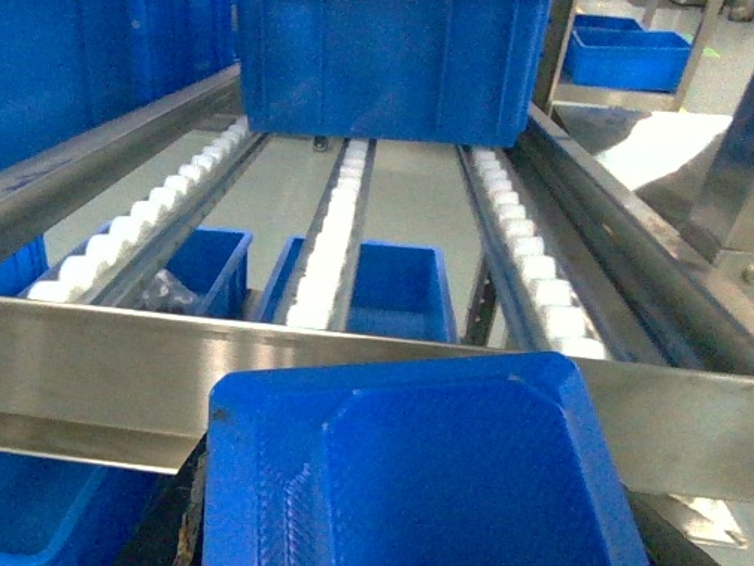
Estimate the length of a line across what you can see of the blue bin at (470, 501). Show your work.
Real span ~ 4.6 cm
Endpoints: (206, 501), (625, 501)
Span in the image = 625 - 206 = 419 px
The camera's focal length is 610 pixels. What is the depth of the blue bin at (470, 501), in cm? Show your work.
Distance = focal length * real span / span in the image = 610 * 4.6 / 419 = 6.7 cm
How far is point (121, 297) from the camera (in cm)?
39.1
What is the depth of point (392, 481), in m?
0.065
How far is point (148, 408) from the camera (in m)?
0.297
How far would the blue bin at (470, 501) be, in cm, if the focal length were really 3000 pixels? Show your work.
Distance = focal length * real span / span in the image = 3000 * 4.6 / 419 = 32.9 cm
